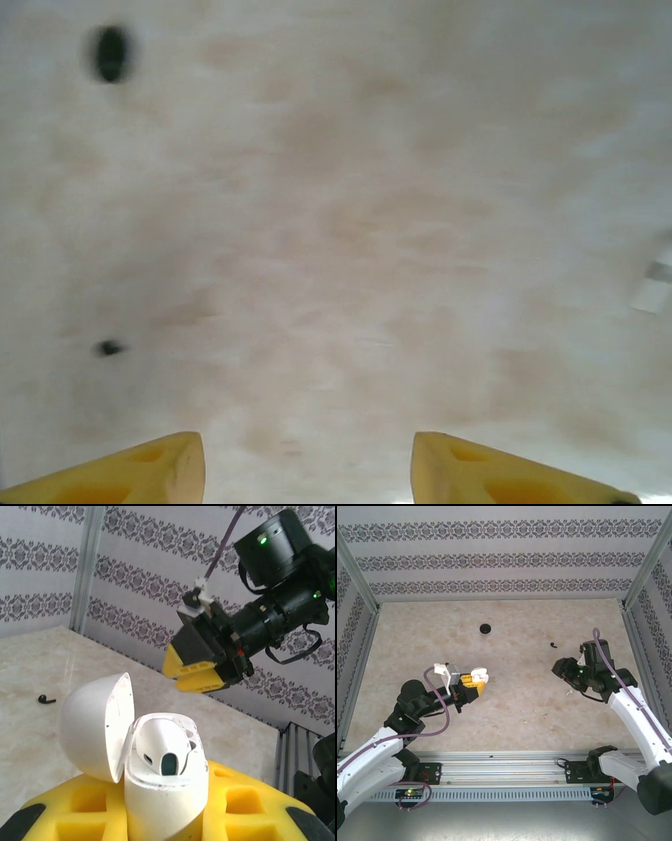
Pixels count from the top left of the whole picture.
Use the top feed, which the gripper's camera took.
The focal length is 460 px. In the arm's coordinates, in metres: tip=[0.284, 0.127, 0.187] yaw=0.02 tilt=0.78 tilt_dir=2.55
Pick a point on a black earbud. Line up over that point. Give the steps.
Black earbud: at (110, 346)
Spot straight below the gripper: (520, 345)
Error right in the picture ~ -0.369 m
Error up in the picture ~ -0.038 m
Picture right, in the arm's axes = (cos(yaw), sin(yaw)) = (cos(0.02), sin(0.02)) = (1.000, 0.020)
Picture up, in the arm's axes = (-sin(yaw), cos(yaw)) = (-0.020, 1.000)
Move = error right * picture right + error up * picture up = -0.369 * (1.000, 0.020) + (-0.038) * (-0.020, 1.000) = (-0.368, -0.045) m
Goal = tip + move = (0.284, 0.127) + (-0.368, -0.045) = (-0.084, 0.082) m
Distance to move = sqrt((-0.368)**2 + (-0.045)**2) = 0.371 m
Already lined up (within 0.02 m)? 0.371 >= 0.02, so no
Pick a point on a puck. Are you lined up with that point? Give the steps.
Puck: at (107, 55)
Spot straight below the gripper: (520, 345)
Error right in the picture ~ -0.346 m
Error up in the picture ~ 0.234 m
Picture right, in the arm's axes = (cos(yaw), sin(yaw)) = (cos(0.02), sin(0.02)) = (1.000, 0.020)
Picture up, in the arm's axes = (-sin(yaw), cos(yaw)) = (-0.020, 1.000)
Move = error right * picture right + error up * picture up = -0.346 * (1.000, 0.020) + 0.234 * (-0.020, 1.000) = (-0.351, 0.227) m
Goal = tip + move = (0.284, 0.127) + (-0.351, 0.227) = (-0.067, 0.354) m
Distance to move = sqrt((-0.351)**2 + 0.227**2) = 0.418 m
Lined up (within 0.02 m)? 0.418 >= 0.02, so no
